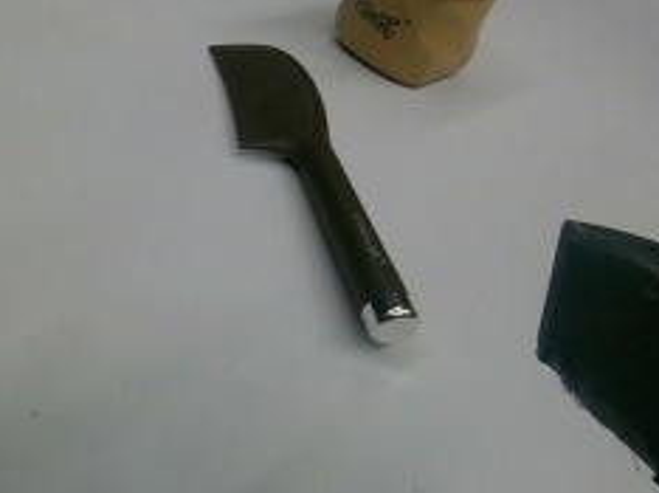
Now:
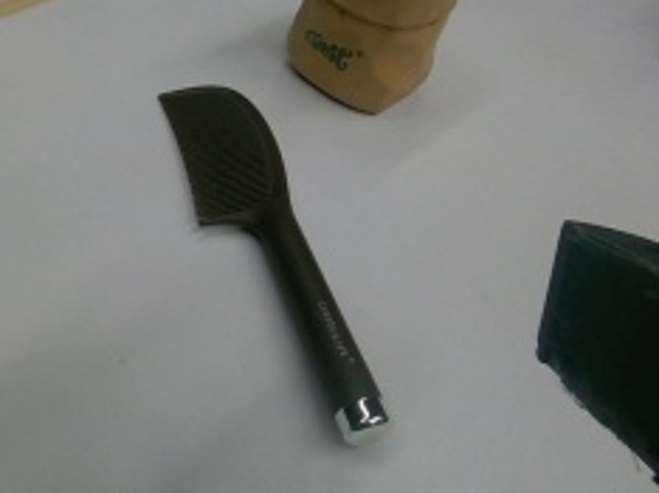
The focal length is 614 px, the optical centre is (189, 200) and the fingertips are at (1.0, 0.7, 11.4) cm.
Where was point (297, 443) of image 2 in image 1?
[321, 339]
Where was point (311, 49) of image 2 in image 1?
[360, 20]
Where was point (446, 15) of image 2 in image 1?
out of view
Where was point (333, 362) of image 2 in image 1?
[364, 262]
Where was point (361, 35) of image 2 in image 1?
[411, 3]
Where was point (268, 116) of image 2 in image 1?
[312, 72]
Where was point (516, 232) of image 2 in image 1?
[543, 201]
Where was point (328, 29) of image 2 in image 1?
out of view
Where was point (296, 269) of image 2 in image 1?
[331, 188]
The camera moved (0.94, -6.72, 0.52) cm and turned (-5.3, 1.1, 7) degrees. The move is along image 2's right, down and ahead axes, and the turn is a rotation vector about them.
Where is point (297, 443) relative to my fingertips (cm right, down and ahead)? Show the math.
Same point in image 1: (321, 339)
Lens distortion: small
With the camera's turn undone = (321, 339) rotated by (5.3, -1.1, -7) degrees = (319, 264)
Disparity in y = 264 - 443 = -179 px
Pixels from centre = 264 - 200 = 64 px
Depth = (focal length · move down - pixels from centre · move ahead) / disparity = (614 · (-6.72) - 64 · 0.52) / (-179) = (-4126.08 - 33.28) / (-179) = -4159.36 / (-179) = 23.2 cm
Right of the camera = (x - centre x) · depth / focal length = (297 - 189) · 23.2 / 614 = 4.1 cm
Down from the camera = (y - centre y) · depth / focal length = (443 - 200) · 23.2 / 614 = 9.2 cm
Offset = (right, down, depth) - fingertips = (4.1, 9.2, 23.2) - (1.0, 0.7, 11.4) = (3.1, 8.5, 11.8) cm
Would the fingertips close on that exact spot? no
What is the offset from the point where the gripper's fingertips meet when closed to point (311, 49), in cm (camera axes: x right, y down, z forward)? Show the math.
Same point in image 1: (360, 20)
Lens distortion: small
With the camera's turn undone = (360, 20) rotated by (5.3, -1.1, -7) degrees = (326, -62)
Disparity in y = -62 - 49 = -111 px
Pixels from centre = -62 - 200 = -262 px
Depth = (focal length · move down - pixels from centre · move ahead) / disparity = (614 · (-6.72) - (-262) · 0.52) / (-111) = (-4126.08 - (-136.24)) / (-111) = -3989.84 / (-111) = 35.9 cm
Right of the camera = (x - centre x) · depth / focal length = (311 - 189) · 35.9 / 614 = 7.1 cm
Down from the camera = (y - centre y) · depth / focal length = (49 - 200) · 35.9 / 614 = -8.8 cm
Offset = (right, down, depth) - fingertips = (7.1, -8.8, 35.9) - (1.0, 0.7, 11.4) = (6.1, -9.5, 24.5) cm
Would the fingertips close on that exact spot? no
